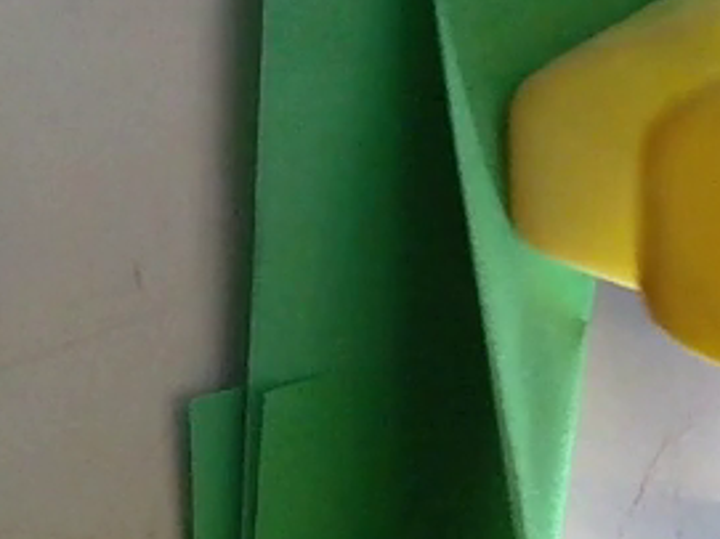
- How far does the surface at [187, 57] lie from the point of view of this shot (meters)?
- 0.076 meters
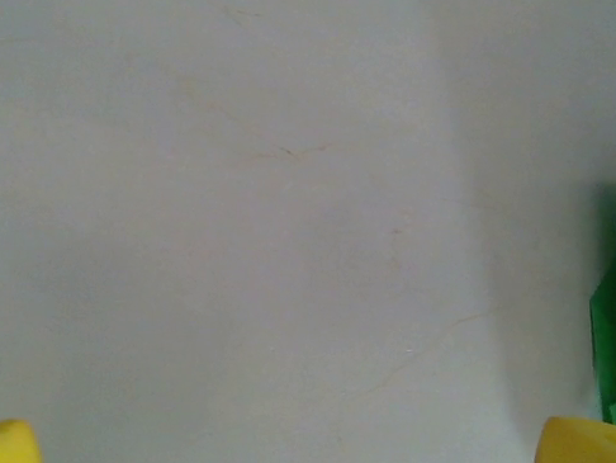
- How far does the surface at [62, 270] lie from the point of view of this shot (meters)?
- 0.142 meters
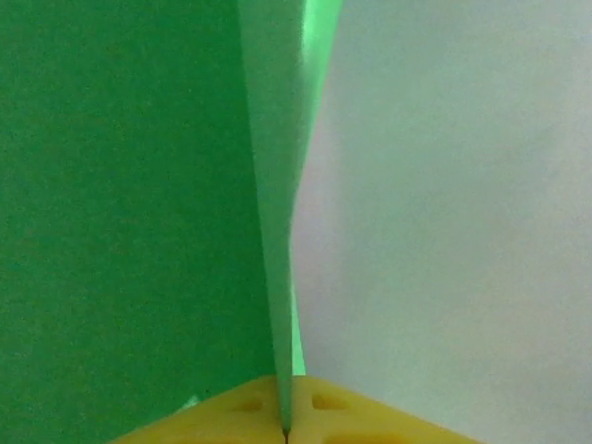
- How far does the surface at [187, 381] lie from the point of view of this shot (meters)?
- 0.127 meters
